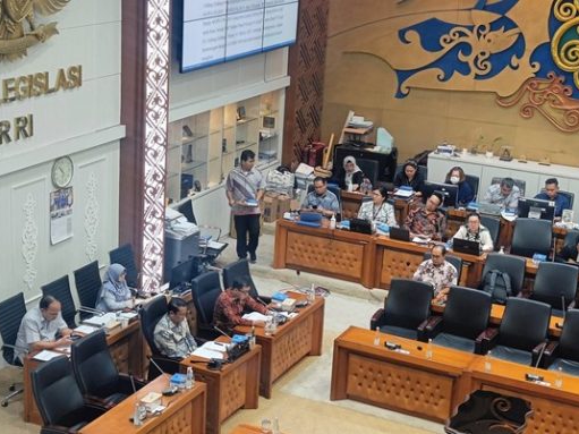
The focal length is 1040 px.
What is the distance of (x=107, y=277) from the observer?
11.5m

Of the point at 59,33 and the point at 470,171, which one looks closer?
the point at 59,33

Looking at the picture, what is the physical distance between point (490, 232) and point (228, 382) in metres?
5.61

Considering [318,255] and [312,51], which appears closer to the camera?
[318,255]

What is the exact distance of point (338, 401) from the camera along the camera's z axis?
1117cm

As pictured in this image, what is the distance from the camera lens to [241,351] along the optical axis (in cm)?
1048

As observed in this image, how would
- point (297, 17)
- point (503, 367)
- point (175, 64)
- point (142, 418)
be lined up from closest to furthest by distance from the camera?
point (142, 418) → point (503, 367) → point (175, 64) → point (297, 17)

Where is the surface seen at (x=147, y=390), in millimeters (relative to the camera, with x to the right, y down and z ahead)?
(-1287, 1575, 9424)

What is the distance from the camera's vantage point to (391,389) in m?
10.9

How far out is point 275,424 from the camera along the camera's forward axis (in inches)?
350

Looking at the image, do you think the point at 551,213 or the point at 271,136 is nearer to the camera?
the point at 551,213

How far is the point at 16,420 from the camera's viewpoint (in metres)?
10.3

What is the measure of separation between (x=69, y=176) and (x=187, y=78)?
128 inches

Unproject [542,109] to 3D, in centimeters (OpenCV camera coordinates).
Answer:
(427, -182, 1769)

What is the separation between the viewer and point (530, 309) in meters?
11.4

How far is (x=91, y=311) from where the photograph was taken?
37.8ft

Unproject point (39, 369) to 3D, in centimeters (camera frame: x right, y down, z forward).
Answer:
(-216, 132, 891)

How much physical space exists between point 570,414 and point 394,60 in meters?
9.77

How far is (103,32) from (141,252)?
9.22 ft

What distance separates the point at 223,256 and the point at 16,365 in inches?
213

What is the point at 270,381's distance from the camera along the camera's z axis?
1115cm

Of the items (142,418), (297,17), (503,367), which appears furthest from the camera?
(297,17)

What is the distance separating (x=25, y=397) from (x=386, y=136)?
10.0 m
